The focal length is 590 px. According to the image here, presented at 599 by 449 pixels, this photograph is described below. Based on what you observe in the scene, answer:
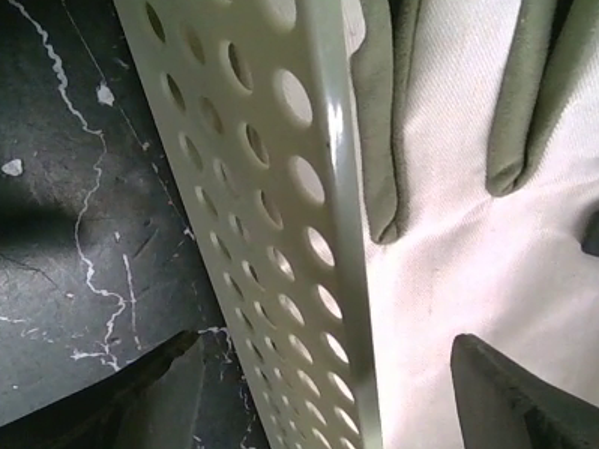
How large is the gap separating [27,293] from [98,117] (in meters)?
0.049

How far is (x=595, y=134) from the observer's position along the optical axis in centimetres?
15.3

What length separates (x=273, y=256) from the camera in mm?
130

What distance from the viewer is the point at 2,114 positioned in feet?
0.430

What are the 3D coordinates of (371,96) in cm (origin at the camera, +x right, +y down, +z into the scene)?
(1.7, -2.9, 13.7)

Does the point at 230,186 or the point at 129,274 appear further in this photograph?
the point at 129,274

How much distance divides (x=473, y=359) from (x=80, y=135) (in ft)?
0.343

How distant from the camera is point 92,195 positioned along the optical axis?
15.3cm

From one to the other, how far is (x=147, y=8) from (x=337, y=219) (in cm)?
6.0

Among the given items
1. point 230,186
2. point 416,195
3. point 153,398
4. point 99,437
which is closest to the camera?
point 99,437

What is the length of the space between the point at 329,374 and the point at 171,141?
6.9cm

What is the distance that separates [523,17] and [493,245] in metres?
0.073

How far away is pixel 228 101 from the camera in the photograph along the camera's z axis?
0.109 m

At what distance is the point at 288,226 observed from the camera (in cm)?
11.4

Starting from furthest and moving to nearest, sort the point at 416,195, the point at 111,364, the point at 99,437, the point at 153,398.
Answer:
the point at 111,364
the point at 416,195
the point at 153,398
the point at 99,437

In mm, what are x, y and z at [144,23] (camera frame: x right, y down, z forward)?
(-32, -41, 126)

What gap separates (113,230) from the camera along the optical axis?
0.161m

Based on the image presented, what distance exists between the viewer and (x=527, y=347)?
0.199 metres

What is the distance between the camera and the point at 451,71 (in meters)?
0.129

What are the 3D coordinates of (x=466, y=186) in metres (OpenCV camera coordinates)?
(0.045, -0.010, 0.158)

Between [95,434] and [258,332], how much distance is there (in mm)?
91

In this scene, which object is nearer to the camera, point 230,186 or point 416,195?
point 230,186

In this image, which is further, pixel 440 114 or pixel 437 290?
pixel 437 290
